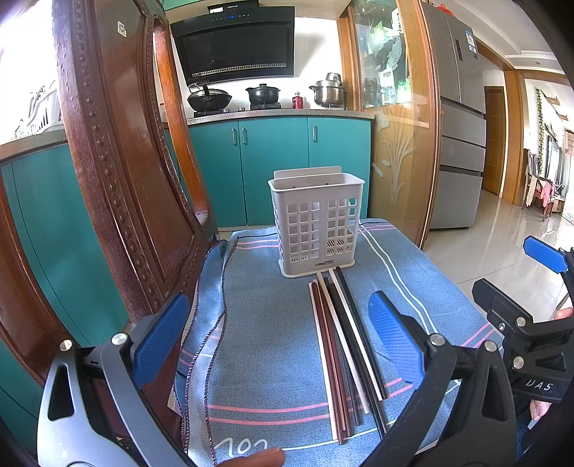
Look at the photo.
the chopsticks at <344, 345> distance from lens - 23.2 centimeters.
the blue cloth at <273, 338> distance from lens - 25.3 centimeters.
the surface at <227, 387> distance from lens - 18.3 centimeters.
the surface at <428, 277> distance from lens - 30.7 centimeters.
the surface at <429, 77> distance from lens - 56.5 centimeters.
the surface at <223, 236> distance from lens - 142.7 centimeters.
